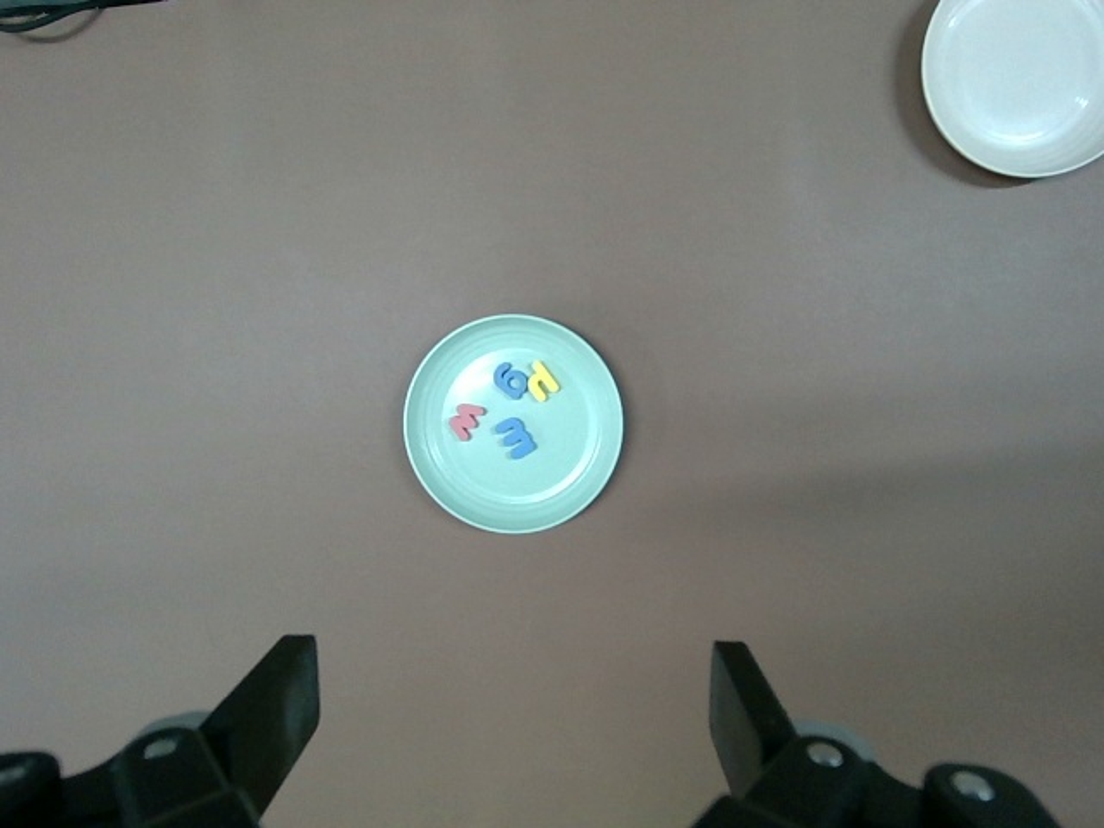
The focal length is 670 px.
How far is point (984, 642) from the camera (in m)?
0.639
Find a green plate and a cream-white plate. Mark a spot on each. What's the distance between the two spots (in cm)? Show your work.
Green plate: at (439, 470), depth ≈ 62.6 cm
Cream-white plate: at (1018, 78), depth ≈ 58.1 cm
Difference in the image plane ≈ 62.0 cm
Depth difference = 62.6 − 58.1 = 4.5 cm
Distance = √(difference in the image plane² + depth difference²) = √(62.0² + 4.5²) = 62.2 cm
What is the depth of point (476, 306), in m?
0.625
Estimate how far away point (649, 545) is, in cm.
63.9
